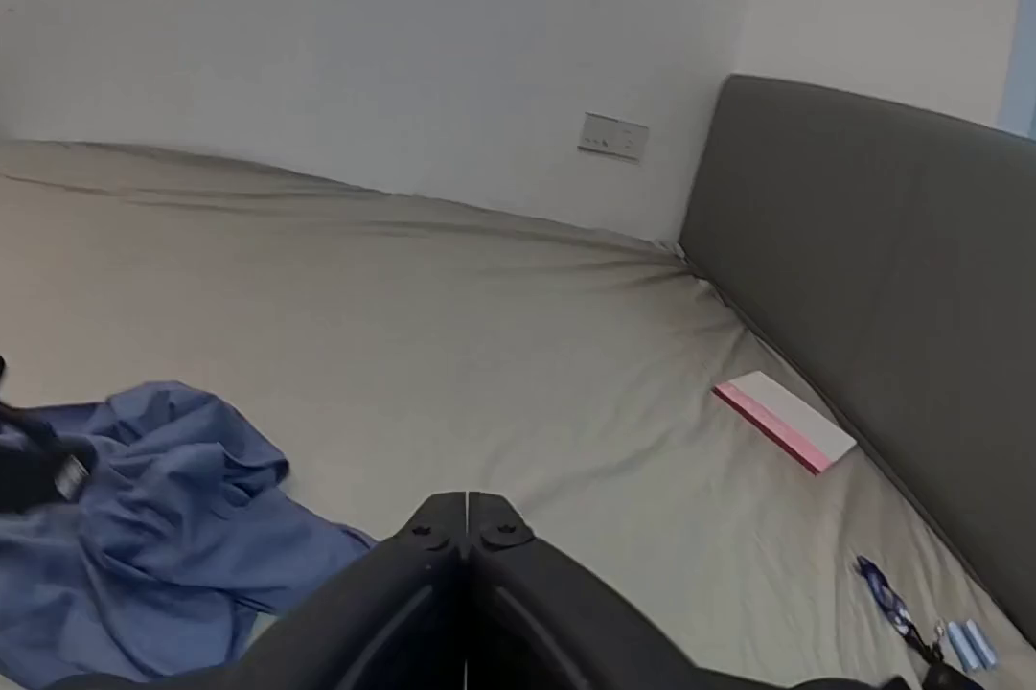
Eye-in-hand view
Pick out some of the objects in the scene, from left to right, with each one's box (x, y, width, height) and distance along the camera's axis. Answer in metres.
white wall socket: [578, 113, 71, 48], 1.349 m
pink and white box: [714, 372, 141, 102], 0.672 m

